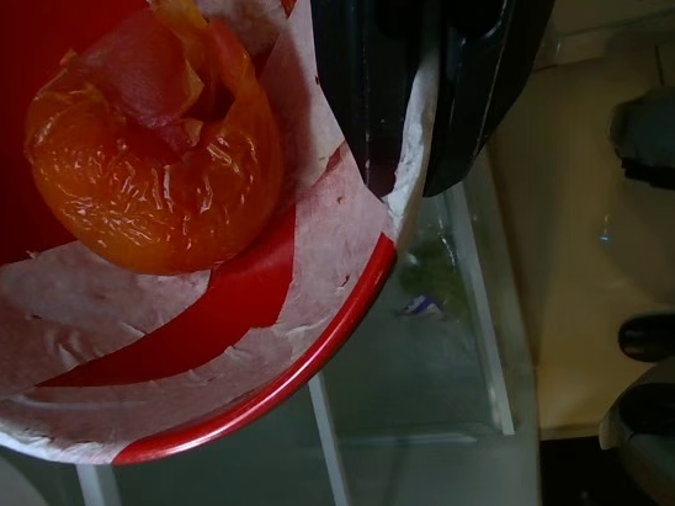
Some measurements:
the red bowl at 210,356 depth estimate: 13.5cm.
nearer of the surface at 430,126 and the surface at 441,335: The surface at 430,126.
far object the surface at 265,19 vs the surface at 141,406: The surface at 265,19.
